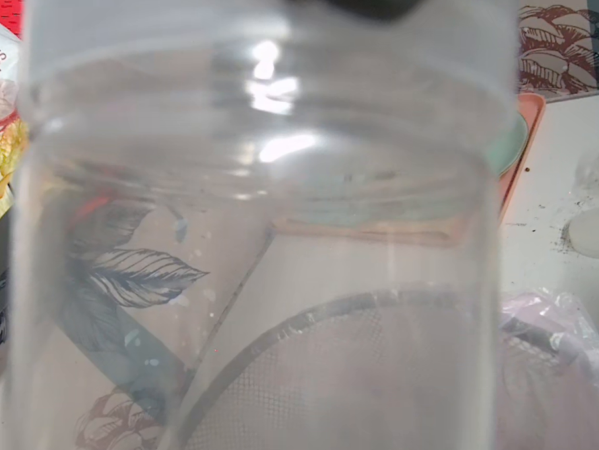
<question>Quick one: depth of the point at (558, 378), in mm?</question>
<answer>192 mm</answer>
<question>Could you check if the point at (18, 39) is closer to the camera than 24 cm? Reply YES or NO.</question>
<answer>NO</answer>
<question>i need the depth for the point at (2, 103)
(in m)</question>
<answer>0.396 m</answer>
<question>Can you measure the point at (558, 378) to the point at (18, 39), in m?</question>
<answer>0.510 m</answer>
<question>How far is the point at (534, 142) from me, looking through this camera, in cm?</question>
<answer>67.4 cm</answer>
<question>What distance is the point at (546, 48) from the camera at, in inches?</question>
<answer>29.3 in</answer>
